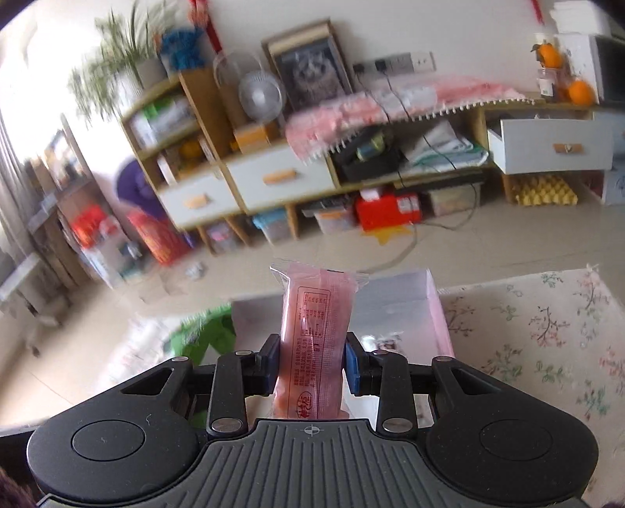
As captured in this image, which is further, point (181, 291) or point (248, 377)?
point (181, 291)

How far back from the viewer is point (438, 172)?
0.842 metres

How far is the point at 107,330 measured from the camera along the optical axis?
119.8 centimetres

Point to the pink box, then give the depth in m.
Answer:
(440, 313), 0.257 m

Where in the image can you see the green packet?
(205, 332)

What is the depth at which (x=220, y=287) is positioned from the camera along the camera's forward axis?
1113mm

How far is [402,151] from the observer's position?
908 millimetres

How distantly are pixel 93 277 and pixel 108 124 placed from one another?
111.8 centimetres

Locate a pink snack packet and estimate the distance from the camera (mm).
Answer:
(315, 340), 118 mm

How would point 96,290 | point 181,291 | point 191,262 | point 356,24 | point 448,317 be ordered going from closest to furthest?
point 448,317 < point 356,24 < point 181,291 < point 191,262 < point 96,290

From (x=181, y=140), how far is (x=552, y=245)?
1486 mm

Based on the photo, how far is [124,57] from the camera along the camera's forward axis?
0.758 m

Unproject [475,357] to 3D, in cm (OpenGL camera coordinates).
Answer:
(16.0, -8.7, -24.8)

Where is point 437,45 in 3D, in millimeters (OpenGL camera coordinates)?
(471, 855, -790)

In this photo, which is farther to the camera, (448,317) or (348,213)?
(348,213)

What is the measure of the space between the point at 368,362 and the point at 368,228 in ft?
3.273

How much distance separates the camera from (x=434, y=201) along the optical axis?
962mm

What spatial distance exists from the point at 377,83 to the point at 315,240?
67.7cm

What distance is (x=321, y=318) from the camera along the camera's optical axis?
0.120m

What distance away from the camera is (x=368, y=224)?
1.046m
